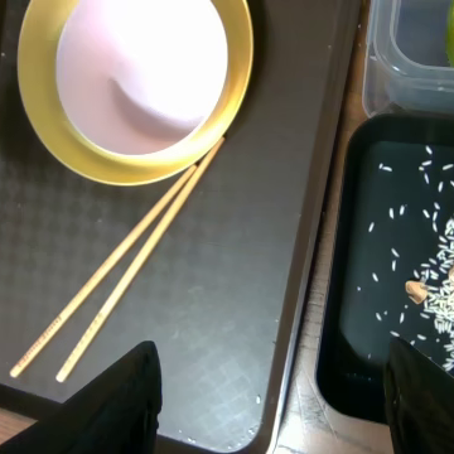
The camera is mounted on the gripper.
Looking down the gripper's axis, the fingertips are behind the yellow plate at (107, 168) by 223mm.
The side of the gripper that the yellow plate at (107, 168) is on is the left.
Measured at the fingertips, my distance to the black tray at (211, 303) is 221mm.
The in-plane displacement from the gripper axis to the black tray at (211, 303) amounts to 42mm left and 112mm down.
